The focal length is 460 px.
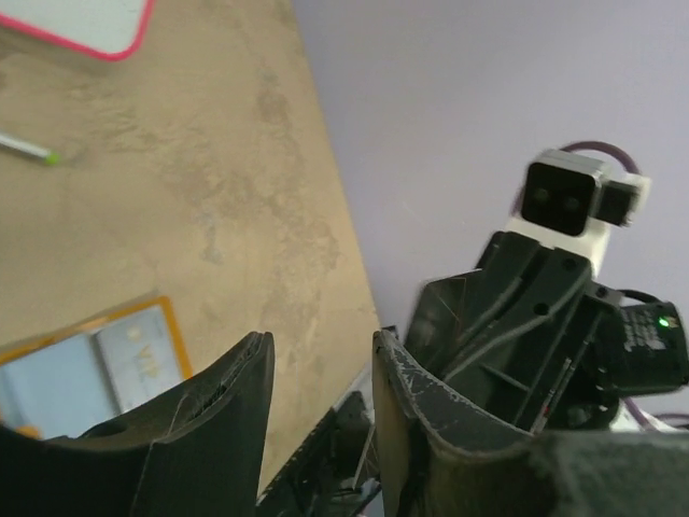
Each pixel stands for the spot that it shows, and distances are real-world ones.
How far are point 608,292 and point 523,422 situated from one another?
3.43 inches

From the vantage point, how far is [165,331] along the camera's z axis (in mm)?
382

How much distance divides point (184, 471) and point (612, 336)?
27.7 cm

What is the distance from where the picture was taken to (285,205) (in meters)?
0.616

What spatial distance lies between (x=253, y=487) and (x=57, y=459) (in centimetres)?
8.3

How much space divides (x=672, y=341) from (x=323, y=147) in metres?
0.579

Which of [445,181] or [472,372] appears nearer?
[472,372]

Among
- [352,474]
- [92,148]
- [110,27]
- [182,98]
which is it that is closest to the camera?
[110,27]

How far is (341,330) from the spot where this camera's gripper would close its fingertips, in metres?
0.547

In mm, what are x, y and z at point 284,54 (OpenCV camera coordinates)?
(-89, -304, 691)

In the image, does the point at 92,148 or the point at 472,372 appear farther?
the point at 92,148

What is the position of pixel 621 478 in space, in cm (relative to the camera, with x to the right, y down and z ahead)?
(1.9, 1.5, 3.1)

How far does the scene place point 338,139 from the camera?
0.781 meters

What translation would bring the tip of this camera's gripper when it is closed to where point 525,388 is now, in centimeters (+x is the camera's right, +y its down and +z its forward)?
(10.0, 4.0, 8.8)

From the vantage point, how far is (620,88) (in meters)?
0.607

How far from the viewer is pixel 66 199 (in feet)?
1.127

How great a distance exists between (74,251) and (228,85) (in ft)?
0.971

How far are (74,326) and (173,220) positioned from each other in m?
0.138

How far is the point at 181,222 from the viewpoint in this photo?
443 millimetres

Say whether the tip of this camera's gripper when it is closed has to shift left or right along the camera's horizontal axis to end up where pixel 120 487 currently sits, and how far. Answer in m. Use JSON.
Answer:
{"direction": "left", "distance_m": 0.016}

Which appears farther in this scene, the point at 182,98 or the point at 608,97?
the point at 608,97

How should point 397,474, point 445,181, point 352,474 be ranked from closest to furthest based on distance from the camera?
point 397,474, point 352,474, point 445,181

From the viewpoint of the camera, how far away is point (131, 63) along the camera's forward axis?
0.424m

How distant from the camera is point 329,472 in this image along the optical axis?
56.6 centimetres

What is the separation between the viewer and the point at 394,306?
81.7 cm

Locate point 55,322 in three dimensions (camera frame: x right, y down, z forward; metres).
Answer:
(-0.201, 0.045, 0.319)

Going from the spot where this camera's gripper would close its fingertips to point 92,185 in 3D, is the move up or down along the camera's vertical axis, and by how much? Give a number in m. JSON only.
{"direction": "up", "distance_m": 0.084}
